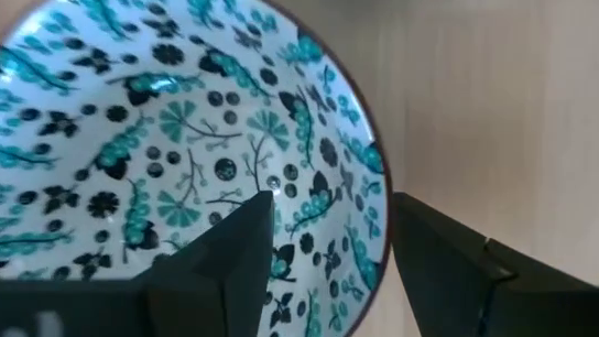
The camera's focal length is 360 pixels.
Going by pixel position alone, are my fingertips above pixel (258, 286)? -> yes
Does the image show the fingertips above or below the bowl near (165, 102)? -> below
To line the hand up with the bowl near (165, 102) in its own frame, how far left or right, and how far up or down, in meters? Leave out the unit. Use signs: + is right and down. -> (-0.064, -0.024)
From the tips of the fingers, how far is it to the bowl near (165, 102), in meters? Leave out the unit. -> 0.081
